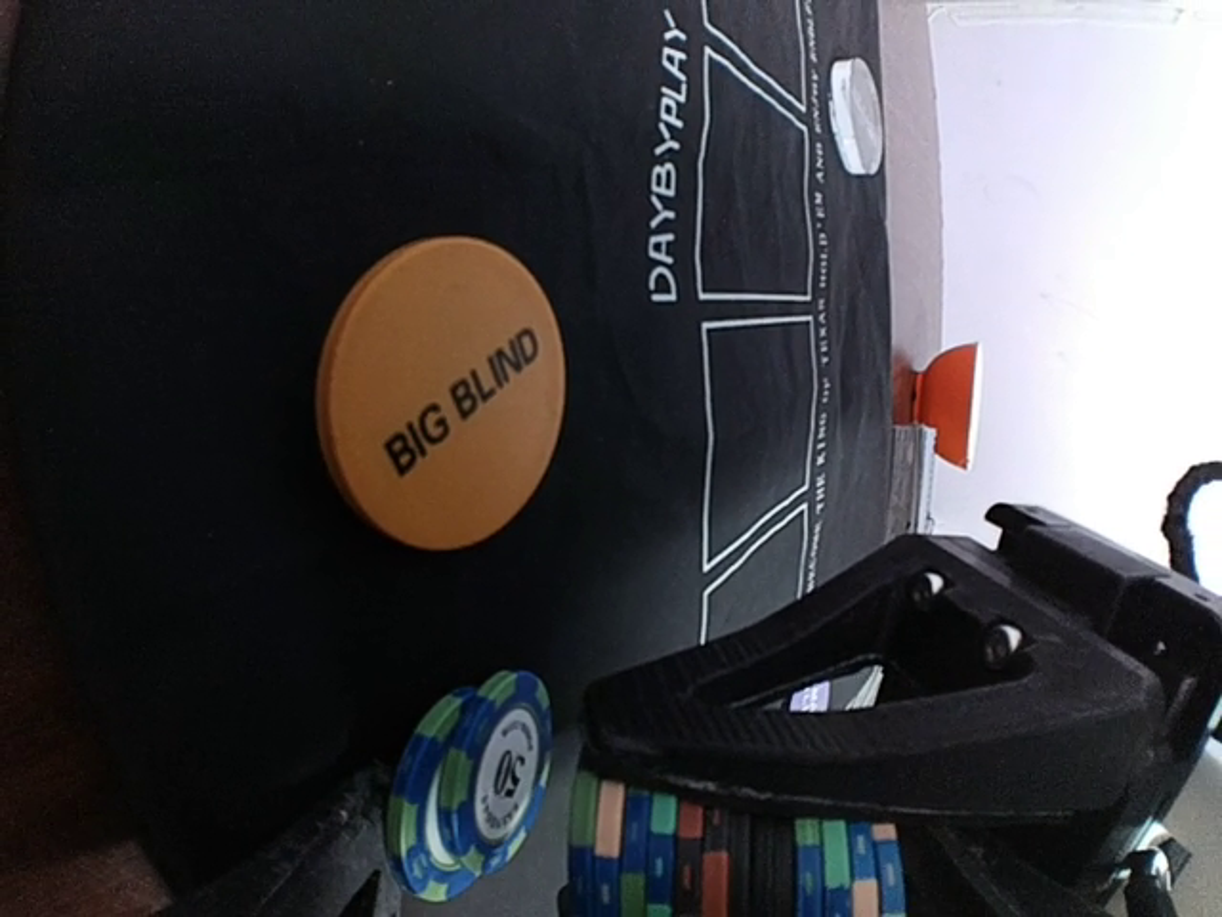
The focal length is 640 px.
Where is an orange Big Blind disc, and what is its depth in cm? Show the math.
Pixel: (443, 354)
Opposite edges: (441, 239), (441, 549)
Span in pixels = 549 - 239 = 310 px
Actual span: about 4.6 cm
Depth = focal length * actual span / span in pixels = 640 * 4.6 / 310 = 9.5 cm
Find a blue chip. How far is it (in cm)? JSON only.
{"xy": [499, 763], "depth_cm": 10.0}
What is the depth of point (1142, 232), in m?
0.575
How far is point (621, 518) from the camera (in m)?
0.144
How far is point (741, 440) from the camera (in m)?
0.196
